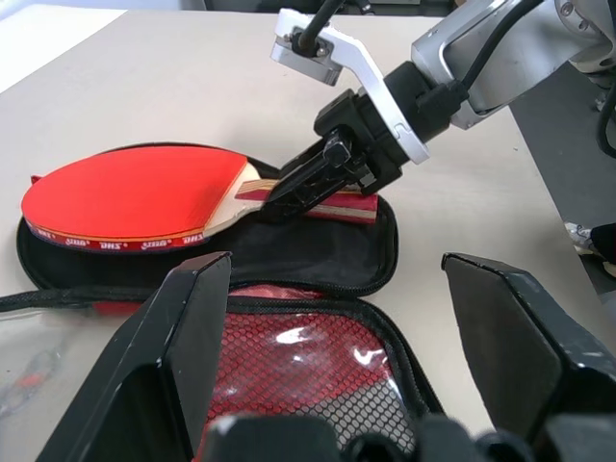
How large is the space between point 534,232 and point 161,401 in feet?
0.949

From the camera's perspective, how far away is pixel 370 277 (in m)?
0.244

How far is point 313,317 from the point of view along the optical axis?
21.8cm

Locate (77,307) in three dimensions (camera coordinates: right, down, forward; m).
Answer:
(-0.145, 0.046, 0.237)

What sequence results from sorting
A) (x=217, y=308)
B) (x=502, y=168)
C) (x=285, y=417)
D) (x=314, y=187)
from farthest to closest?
(x=502, y=168) > (x=314, y=187) > (x=217, y=308) > (x=285, y=417)

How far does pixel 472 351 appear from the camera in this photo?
0.287 ft

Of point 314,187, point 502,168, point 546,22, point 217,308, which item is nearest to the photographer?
point 217,308

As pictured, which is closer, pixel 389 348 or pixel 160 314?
pixel 160 314

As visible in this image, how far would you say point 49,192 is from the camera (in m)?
0.276

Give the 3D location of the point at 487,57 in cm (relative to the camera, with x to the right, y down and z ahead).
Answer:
(9.4, -9.3, 19.8)

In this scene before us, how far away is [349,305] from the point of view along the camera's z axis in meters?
0.215

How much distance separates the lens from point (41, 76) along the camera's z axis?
0.516 m

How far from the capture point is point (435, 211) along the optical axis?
29.6cm

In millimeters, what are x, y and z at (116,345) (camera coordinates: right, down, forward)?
(-31, 18, 62)

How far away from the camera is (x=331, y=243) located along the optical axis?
0.876ft

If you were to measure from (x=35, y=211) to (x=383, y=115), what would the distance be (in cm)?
24.1

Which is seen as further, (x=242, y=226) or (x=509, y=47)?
(x=242, y=226)

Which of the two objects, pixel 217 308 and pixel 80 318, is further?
pixel 80 318

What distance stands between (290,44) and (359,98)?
0.167 ft

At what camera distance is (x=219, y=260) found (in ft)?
0.308

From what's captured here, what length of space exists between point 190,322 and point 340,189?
0.199 m

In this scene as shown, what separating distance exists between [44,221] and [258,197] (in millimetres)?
144

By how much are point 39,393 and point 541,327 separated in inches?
9.70
